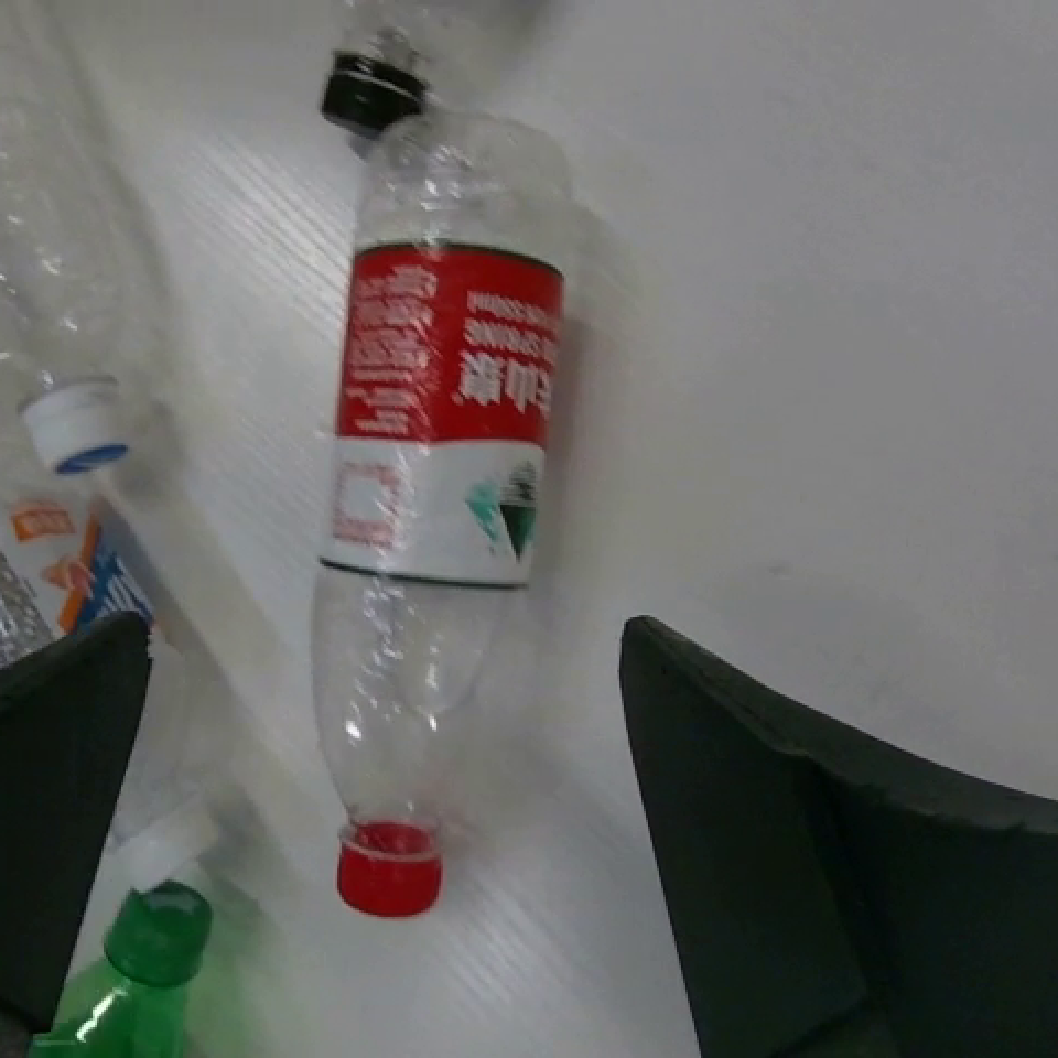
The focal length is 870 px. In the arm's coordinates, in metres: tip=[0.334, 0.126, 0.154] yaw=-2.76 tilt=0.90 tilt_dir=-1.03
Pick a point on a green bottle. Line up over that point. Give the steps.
Green bottle: pixel (122, 1008)
Spot straight below the gripper: (458, 599)
Offset right in the image: about -0.109 m
Offset up in the image: about -0.133 m
Image right, in the arm's axes = (cos(yaw), sin(yaw)) = (cos(-2.76), sin(-2.76)) = (-0.928, -0.372)
Image up, in the arm's axes = (-sin(yaw), cos(yaw)) = (0.372, -0.928)
Move = offset right * image right + offset up * image up = -0.109 * (-0.928, -0.372) + (-0.133) * (0.372, -0.928) = (0.052, 0.164) m
Goal = tip + move = (0.334, 0.126) + (0.052, 0.164) = (0.386, 0.290) m
Distance to move = sqrt(0.052^2 + 0.164^2) = 0.172 m
Lined up before moving (within 0.02 m)? 0.172 >= 0.02, so no
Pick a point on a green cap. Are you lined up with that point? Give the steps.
Green cap: pixel (157, 937)
Spot straight below the gripper: (458, 599)
Offset right in the image: about -0.098 m
Offset up in the image: about -0.109 m
Image right, in the arm's axes = (cos(yaw), sin(yaw)) = (cos(-2.76), sin(-2.76)) = (-0.928, -0.372)
Image up, in the arm's axes = (-sin(yaw), cos(yaw)) = (0.372, -0.928)
Move = offset right * image right + offset up * image up = -0.098 * (-0.928, -0.372) + (-0.109) * (0.372, -0.928) = (0.050, 0.138) m
Goal = tip + move = (0.334, 0.126) + (0.050, 0.138) = (0.384, 0.264) m
Distance to move = sqrt(0.050^2 + 0.138^2) = 0.147 m
Lined up (within 0.02 m)? 0.147 >= 0.02, so no
